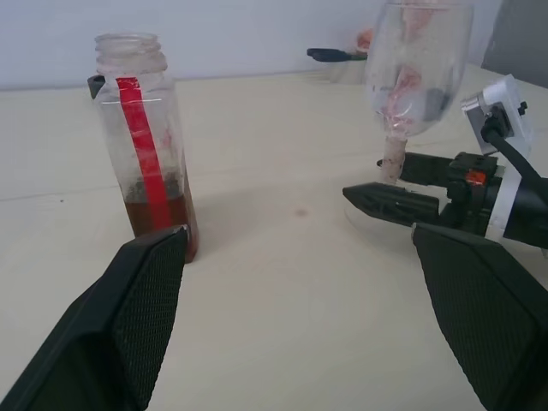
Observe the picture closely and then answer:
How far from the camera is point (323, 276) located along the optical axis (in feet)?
0.819

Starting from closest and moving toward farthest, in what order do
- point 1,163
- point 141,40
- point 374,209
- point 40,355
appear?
point 40,355 → point 141,40 → point 374,209 → point 1,163

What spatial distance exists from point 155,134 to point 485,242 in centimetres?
18.2

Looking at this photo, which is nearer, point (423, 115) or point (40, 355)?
point (40, 355)

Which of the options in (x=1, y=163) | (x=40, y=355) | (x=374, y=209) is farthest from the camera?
(x=1, y=163)

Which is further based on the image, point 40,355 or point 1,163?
point 1,163

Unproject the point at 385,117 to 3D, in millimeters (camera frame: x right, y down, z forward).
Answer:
(83, -68, 252)

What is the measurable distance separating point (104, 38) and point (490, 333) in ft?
0.722

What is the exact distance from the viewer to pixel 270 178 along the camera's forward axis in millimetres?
365

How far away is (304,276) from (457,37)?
191mm

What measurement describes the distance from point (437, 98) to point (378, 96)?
4.0cm

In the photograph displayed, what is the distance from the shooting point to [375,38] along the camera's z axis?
0.242 m

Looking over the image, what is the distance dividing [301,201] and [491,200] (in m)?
0.160

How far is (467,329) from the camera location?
76 millimetres

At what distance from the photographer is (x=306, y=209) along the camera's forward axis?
0.321 m

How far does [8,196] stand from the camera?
0.326 meters

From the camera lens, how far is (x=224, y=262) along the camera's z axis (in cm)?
26.1

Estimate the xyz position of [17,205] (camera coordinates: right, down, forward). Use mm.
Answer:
(-243, -2, 315)

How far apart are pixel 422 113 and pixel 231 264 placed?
0.585ft

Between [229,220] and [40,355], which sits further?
[229,220]

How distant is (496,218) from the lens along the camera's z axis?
21.7 centimetres

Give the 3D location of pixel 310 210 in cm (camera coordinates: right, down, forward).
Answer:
(3.4, 0.2, 32.0)

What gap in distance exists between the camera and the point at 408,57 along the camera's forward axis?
0.739ft
